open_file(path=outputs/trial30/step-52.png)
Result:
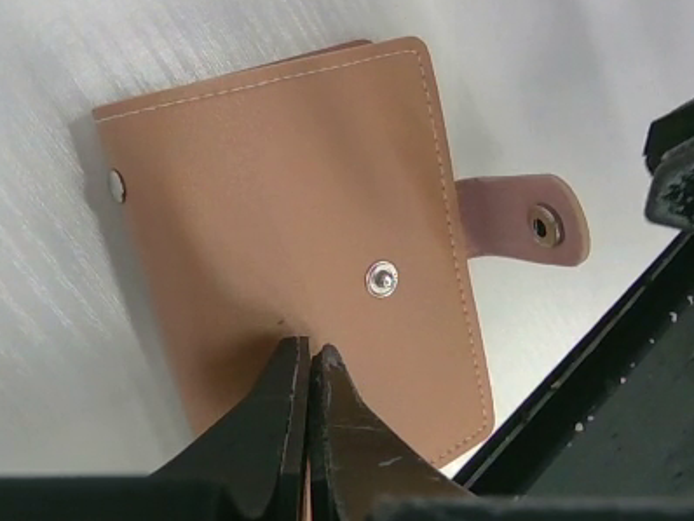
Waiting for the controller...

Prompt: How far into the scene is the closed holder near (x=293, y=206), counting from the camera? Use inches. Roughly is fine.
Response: 6 inches

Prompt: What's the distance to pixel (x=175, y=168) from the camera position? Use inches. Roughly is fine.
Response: 5 inches

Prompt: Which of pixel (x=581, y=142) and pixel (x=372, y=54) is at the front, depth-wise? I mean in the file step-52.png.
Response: pixel (x=372, y=54)

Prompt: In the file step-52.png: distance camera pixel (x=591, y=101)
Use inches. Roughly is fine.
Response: 8 inches

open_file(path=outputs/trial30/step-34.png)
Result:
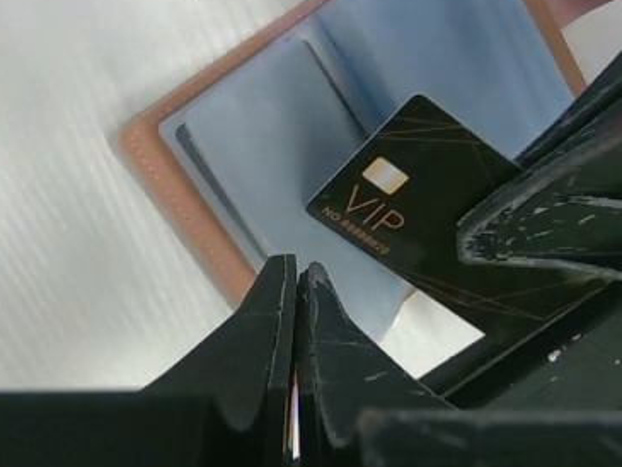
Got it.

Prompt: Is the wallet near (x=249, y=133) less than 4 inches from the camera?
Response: no

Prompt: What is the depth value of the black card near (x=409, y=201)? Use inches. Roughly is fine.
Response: 8 inches

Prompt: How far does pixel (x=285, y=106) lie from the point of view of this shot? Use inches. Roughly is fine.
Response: 8 inches

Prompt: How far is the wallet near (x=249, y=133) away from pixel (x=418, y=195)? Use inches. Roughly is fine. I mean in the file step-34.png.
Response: 2 inches

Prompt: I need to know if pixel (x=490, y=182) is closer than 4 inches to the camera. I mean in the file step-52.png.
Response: no

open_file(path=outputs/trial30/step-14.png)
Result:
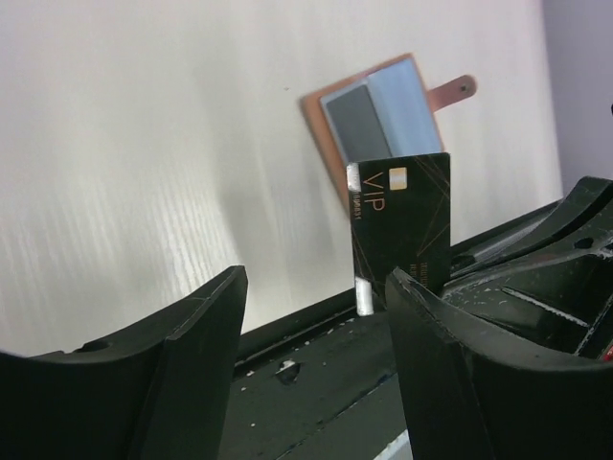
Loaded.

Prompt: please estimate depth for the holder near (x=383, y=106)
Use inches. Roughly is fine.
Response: 13 inches

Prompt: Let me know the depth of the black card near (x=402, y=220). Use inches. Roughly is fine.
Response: 8 inches

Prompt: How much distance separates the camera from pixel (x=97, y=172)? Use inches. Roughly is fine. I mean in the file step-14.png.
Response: 7 inches

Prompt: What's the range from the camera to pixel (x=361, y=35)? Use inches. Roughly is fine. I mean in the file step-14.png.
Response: 13 inches

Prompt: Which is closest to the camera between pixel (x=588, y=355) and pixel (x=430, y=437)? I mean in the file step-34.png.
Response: pixel (x=430, y=437)

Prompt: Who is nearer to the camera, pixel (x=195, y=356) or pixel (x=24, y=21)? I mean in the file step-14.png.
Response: pixel (x=195, y=356)

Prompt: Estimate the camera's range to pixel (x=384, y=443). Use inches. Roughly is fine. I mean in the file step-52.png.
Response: 4 inches

